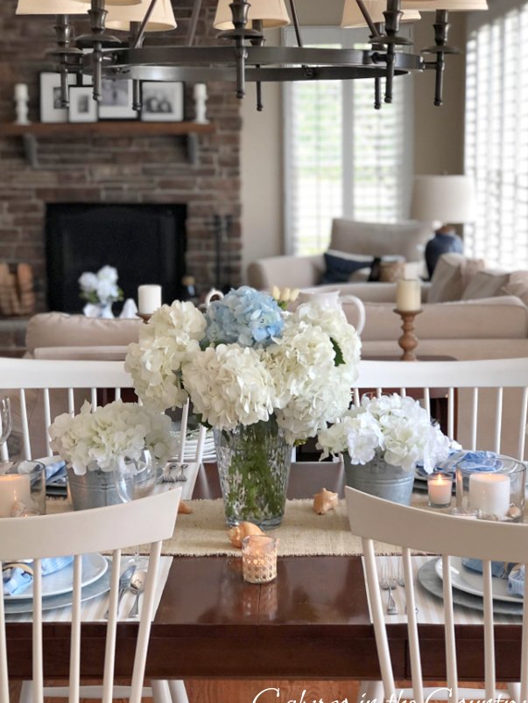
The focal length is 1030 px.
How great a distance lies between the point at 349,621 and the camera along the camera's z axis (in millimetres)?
1461

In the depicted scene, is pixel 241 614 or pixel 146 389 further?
pixel 146 389

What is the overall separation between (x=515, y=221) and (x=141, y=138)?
315 cm

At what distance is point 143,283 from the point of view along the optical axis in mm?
8240

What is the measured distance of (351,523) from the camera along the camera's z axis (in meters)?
1.29

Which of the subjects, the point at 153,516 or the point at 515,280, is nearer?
the point at 153,516

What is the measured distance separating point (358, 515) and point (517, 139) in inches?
223

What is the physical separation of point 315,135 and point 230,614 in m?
7.38

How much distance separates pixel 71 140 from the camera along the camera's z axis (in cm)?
817

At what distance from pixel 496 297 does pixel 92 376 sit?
8.82ft

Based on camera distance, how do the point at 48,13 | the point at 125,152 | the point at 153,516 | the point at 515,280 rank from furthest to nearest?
the point at 125,152 > the point at 515,280 > the point at 48,13 > the point at 153,516

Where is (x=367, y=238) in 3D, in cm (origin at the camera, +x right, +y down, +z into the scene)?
(79, -87, 787)

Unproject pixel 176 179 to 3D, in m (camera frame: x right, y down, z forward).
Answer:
(-0.70, -1.39, 8.25)

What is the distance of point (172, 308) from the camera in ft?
5.76

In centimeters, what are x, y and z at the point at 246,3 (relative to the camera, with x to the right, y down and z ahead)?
(-3, -56, 166)

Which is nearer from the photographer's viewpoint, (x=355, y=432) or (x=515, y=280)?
(x=355, y=432)

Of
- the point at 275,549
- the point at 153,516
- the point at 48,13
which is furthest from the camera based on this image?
the point at 48,13

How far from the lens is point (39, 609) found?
4.18ft

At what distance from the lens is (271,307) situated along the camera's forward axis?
1.74 metres

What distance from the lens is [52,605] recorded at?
150 centimetres

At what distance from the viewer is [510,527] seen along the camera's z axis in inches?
48.5

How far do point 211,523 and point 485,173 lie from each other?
6.08 m

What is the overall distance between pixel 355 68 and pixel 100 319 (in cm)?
202
